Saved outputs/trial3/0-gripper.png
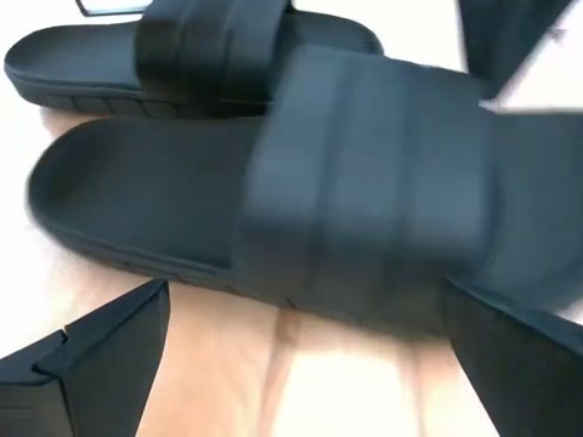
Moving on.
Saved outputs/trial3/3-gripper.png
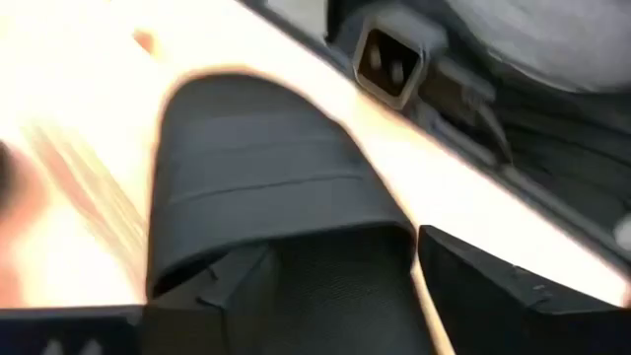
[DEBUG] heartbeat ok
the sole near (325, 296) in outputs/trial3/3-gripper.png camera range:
5.0 inches.
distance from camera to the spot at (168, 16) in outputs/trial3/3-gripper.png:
10.2 inches.
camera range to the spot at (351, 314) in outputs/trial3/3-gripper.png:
5.1 inches.
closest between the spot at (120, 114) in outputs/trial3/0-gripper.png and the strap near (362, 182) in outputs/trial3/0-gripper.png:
The strap near (362, 182) in outputs/trial3/0-gripper.png.
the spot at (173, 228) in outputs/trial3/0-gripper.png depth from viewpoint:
6.6 inches.
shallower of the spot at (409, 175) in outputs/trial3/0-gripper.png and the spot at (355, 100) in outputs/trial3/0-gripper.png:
The spot at (409, 175) in outputs/trial3/0-gripper.png.
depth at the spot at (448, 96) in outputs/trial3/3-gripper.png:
7.7 inches.
